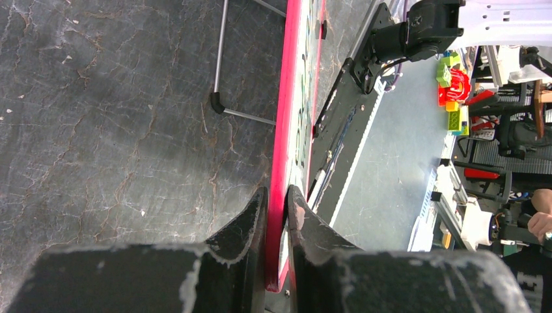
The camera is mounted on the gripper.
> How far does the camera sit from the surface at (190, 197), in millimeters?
Close to 312 millimeters.
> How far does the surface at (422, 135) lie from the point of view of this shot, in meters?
The surface at (422, 135) sits about 0.741 meters away.
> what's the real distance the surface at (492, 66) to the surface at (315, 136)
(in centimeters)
Around 128.1 centimeters, point to point.
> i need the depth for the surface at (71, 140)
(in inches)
Depth: 9.4 inches.
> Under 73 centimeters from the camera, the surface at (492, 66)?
Nope
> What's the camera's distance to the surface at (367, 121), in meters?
I'd estimate 0.553 meters.
